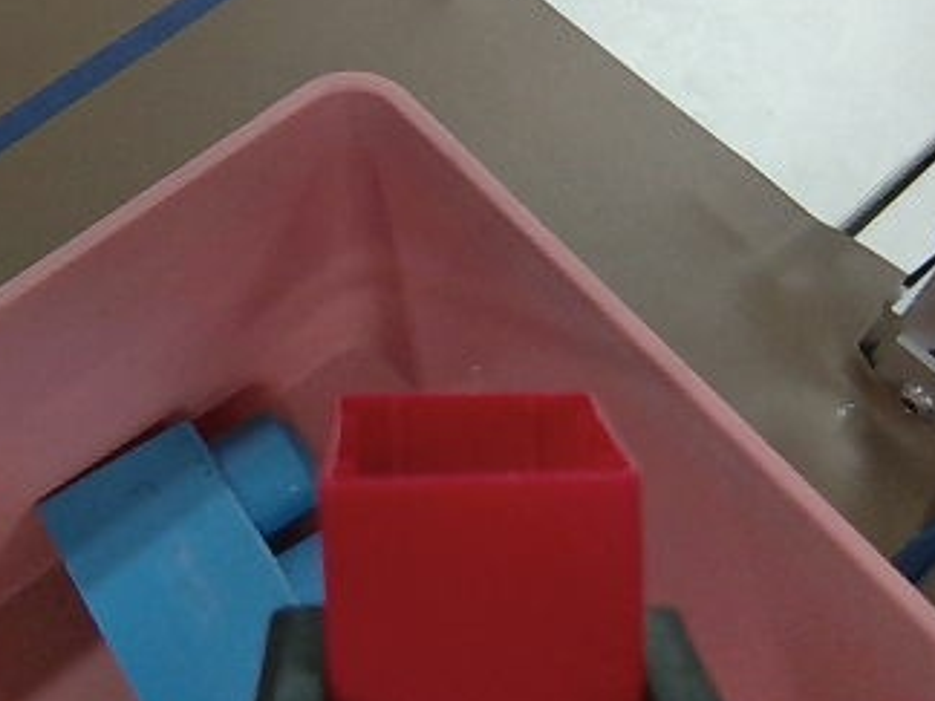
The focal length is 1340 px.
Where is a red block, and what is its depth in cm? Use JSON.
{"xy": [480, 512], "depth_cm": 13.4}
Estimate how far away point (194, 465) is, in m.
0.292
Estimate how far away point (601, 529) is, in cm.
13.4
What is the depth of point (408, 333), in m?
0.321
